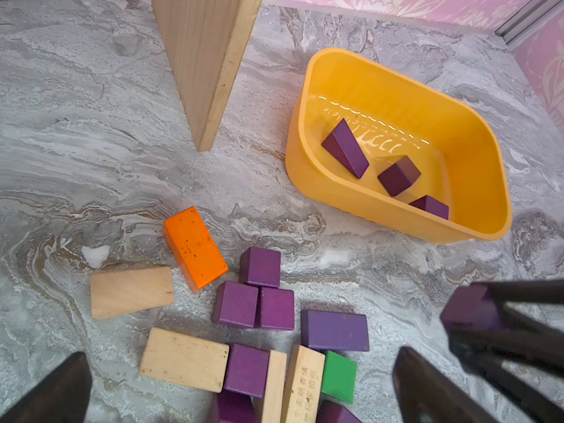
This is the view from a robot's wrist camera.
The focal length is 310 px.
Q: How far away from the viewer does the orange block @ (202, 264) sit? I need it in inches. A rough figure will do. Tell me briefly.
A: From where the picture was taken, the orange block @ (202, 264) is about 10in away.
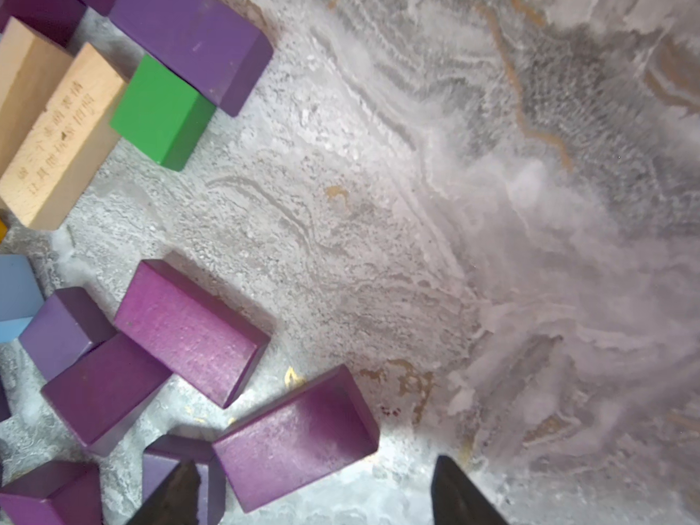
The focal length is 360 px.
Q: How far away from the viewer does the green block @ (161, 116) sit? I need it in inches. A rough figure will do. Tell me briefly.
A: From where the picture was taken, the green block @ (161, 116) is about 5in away.
